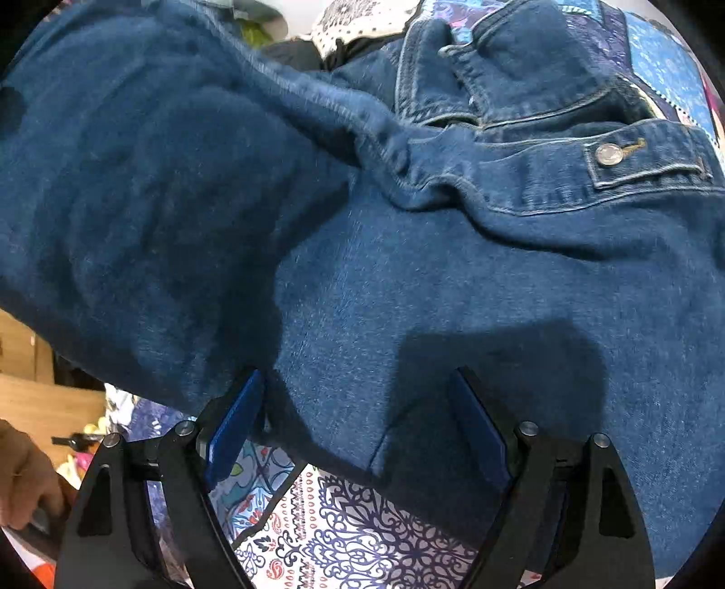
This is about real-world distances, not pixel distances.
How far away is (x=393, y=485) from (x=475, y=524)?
3.9 cm

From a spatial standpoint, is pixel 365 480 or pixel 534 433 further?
pixel 365 480

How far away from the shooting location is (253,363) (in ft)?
0.377

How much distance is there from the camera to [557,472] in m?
0.052

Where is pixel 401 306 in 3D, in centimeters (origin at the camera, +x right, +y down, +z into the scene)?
(2.1, 0.3, 12.4)

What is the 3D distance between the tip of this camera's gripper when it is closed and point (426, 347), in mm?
38

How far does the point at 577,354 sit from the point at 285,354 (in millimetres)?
127

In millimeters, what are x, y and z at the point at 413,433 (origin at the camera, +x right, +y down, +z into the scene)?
(23, 52, 99)

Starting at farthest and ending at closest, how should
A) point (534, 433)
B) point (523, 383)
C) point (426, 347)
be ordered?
point (426, 347) → point (523, 383) → point (534, 433)

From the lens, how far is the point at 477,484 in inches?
3.11

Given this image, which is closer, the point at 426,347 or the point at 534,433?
the point at 534,433

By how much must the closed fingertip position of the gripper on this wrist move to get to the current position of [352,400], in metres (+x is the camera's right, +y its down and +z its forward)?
(-0.001, 0.005, -0.019)

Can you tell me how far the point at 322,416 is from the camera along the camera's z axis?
111 mm

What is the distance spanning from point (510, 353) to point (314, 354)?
84 mm

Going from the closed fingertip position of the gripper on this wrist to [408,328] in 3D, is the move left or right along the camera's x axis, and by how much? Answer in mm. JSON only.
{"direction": "right", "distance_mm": 23}

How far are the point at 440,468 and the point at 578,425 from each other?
0.057 meters

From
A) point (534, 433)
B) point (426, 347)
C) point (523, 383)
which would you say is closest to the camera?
point (534, 433)

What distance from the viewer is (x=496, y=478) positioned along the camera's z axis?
6.0 centimetres

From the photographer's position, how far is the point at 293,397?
0.378 feet

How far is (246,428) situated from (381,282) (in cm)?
8.6

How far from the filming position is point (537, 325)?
3.91 inches

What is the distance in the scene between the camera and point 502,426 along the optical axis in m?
0.070

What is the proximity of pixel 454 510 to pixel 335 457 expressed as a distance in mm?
55

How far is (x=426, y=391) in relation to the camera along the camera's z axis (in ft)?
0.343

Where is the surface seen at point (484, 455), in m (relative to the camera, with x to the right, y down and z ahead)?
(0.041, 0.049, 0.071)

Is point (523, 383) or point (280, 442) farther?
point (280, 442)

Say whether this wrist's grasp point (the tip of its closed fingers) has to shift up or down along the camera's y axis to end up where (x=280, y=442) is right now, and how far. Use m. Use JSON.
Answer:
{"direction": "down", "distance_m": 0.029}
